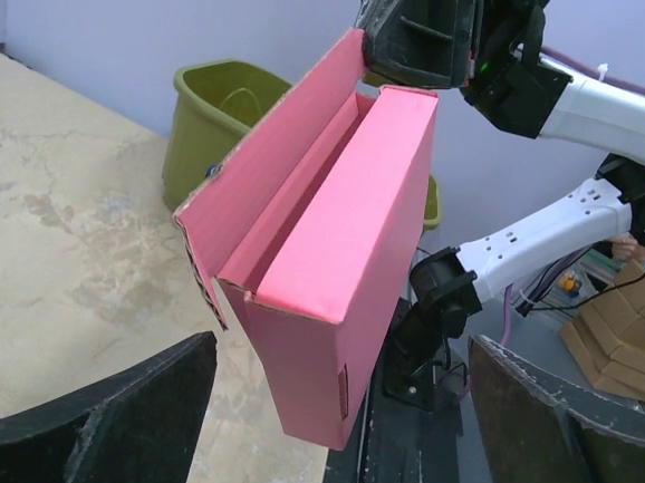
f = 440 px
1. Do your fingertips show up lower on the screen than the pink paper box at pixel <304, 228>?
Yes.
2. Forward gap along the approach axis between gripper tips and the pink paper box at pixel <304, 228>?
Approx. 0.012 meters.
